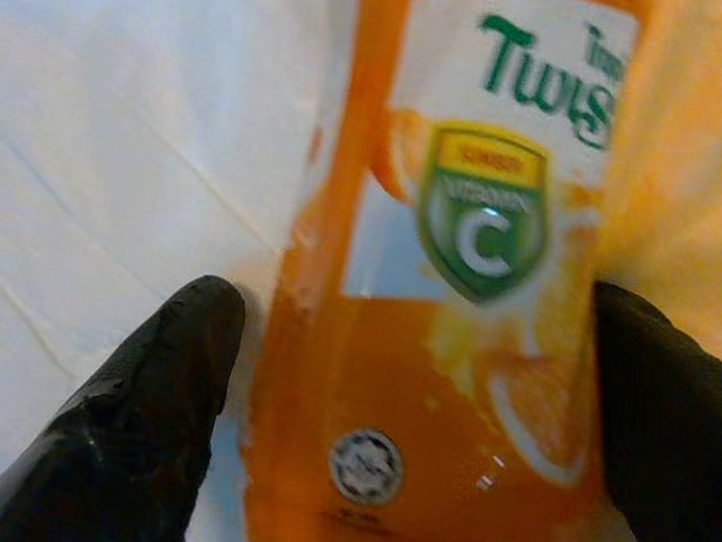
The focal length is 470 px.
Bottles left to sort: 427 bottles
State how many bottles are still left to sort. 427 bottles
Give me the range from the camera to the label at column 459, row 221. 2.8 inches
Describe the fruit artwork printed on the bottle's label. Pictures of orange slices
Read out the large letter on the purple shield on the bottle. The shield is green and yellow rather than purple, and its large letter is C.
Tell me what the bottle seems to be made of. The bottle seems to be made of clear plastic.
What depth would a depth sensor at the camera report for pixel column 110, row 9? 4.3 inches
